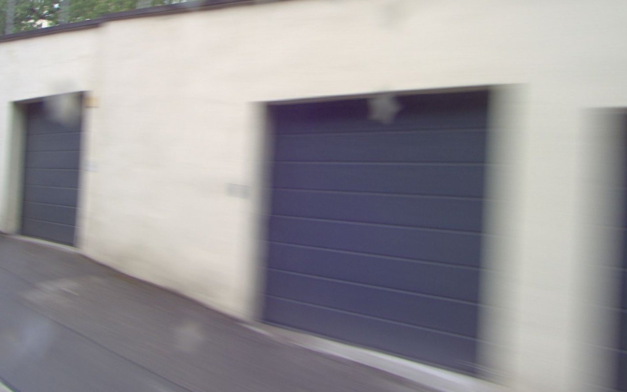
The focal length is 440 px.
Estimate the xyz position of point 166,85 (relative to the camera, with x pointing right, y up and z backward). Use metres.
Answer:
(-1.77, 1.28, -5.11)

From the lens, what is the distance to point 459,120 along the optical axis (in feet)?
12.3

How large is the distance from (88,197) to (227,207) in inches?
102

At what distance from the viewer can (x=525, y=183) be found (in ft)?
11.2

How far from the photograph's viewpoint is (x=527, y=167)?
3.43 m

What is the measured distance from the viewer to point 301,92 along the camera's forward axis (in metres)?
4.28

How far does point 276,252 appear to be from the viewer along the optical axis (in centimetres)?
465

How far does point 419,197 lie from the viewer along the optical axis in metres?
3.93

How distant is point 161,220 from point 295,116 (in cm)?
204

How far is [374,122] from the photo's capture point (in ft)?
13.5

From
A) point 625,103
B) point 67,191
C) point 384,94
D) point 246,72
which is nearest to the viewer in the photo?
point 625,103

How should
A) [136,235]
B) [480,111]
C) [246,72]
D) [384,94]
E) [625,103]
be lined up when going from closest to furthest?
[625,103] → [480,111] → [384,94] → [246,72] → [136,235]

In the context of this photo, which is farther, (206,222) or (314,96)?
(206,222)

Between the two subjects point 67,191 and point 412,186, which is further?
point 67,191

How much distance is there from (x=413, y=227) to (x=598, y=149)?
4.70ft

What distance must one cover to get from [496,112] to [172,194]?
11.5ft

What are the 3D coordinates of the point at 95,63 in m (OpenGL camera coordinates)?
(-3.07, 1.80, -5.92)

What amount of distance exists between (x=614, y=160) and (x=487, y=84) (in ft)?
3.37

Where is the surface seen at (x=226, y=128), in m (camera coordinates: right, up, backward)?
(-0.95, 0.71, -4.70)

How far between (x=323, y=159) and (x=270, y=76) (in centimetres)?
100

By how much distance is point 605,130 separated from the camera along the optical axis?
3.21 metres

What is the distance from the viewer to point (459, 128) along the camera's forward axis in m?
3.75
